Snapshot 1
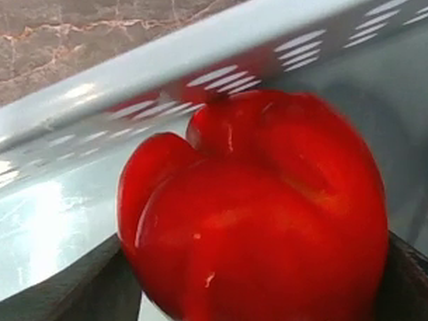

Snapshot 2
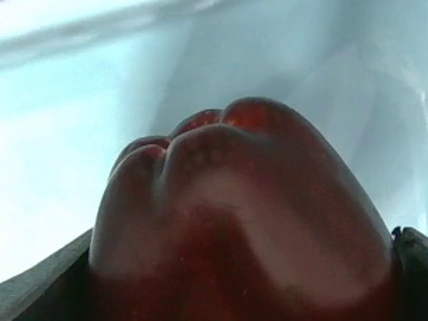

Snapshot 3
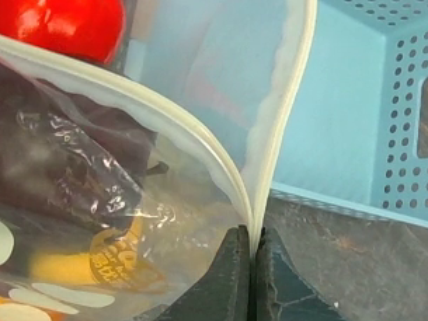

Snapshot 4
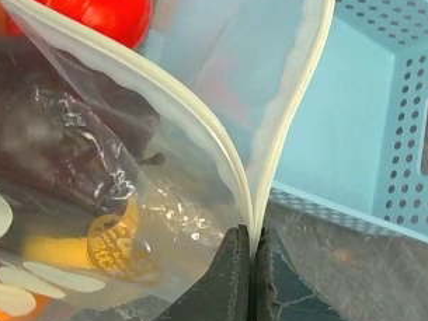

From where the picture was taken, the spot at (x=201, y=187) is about 15.6 cm away.
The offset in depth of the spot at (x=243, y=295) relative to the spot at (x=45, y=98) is -6.6 cm.
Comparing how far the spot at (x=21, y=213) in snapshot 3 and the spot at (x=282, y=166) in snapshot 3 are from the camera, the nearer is the spot at (x=21, y=213) in snapshot 3.
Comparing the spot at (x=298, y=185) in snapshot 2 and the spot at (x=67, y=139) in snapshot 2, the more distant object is the spot at (x=67, y=139) in snapshot 2.
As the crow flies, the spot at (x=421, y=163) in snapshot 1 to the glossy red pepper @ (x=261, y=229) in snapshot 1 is 7.0 cm.
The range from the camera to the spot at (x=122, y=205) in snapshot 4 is 16.9 cm.
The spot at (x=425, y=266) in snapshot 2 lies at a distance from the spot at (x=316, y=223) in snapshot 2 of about 2.8 cm.
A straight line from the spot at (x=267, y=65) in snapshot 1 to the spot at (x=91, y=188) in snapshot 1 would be 8.3 cm long.
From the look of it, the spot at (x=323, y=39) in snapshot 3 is 50.4 cm from the camera.
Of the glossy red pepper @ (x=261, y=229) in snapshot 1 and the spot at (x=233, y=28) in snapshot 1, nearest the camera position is the spot at (x=233, y=28) in snapshot 1.
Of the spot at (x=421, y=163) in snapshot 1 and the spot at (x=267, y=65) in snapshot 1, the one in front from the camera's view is the spot at (x=267, y=65) in snapshot 1.
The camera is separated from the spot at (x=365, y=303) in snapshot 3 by 50.3 cm.
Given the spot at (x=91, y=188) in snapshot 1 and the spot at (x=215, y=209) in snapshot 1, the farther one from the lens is the spot at (x=91, y=188) in snapshot 1.
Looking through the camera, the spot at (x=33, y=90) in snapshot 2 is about 15.6 cm away.
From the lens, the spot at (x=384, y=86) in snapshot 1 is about 14.7 cm away.
